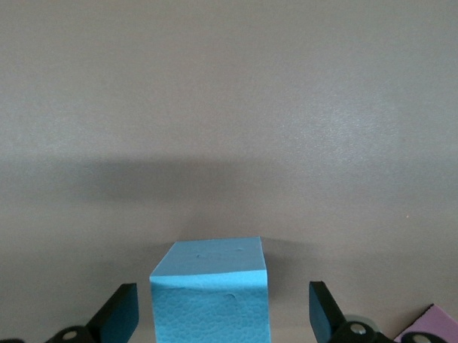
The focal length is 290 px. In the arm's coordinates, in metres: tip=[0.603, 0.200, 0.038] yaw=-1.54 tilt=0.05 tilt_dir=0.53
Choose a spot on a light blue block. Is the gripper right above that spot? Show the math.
Light blue block: at (209, 283)
Going straight down, the gripper lands at: (223, 287)
Error right in the picture ≈ -0.005 m
Error up in the picture ≈ 0.011 m
Picture right, in the arm's axes = (cos(yaw), sin(yaw)) = (cos(-1.54), sin(-1.54)) = (0.031, -1.000)
Picture up, in the arm's axes = (-sin(yaw), cos(yaw)) = (1.000, 0.031)
Move = error right × picture right + error up × picture up = -0.005 × (0.031, -1.000) + 0.011 × (1.000, 0.031) = (0.011, 0.005) m
Target = tip + move = (0.603, 0.200) + (0.011, 0.005) = (0.614, 0.205) m
Distance to move = √(0.011² + 0.005²) = 0.012 m
Lined up (within 0.02 m)? 0.012 < 0.02, so yes
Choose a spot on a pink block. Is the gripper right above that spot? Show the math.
Pink block: at (435, 323)
Going straight down, the gripper lands at: (223, 287)
Error right in the picture ≈ 0.142 m
Error up in the picture ≈ -0.040 m
Picture right, in the arm's axes = (cos(yaw), sin(yaw)) = (cos(-1.54), sin(-1.54)) = (0.031, -1.000)
Picture up, in the arm's axes = (-sin(yaw), cos(yaw)) = (1.000, 0.031)
Move = error right × picture right + error up × picture up = 0.142 × (0.031, -1.000) + (-0.040) × (1.000, 0.031) = (-0.036, -0.143) m
Target = tip + move = (0.603, 0.200) + (-0.036, -0.143) = (0.567, 0.057) m
Distance to move = √((-0.036)² + (-0.143)²) = 0.147 m
Lined up (within 0.02 m)? 0.147 ≥ 0.02, so no
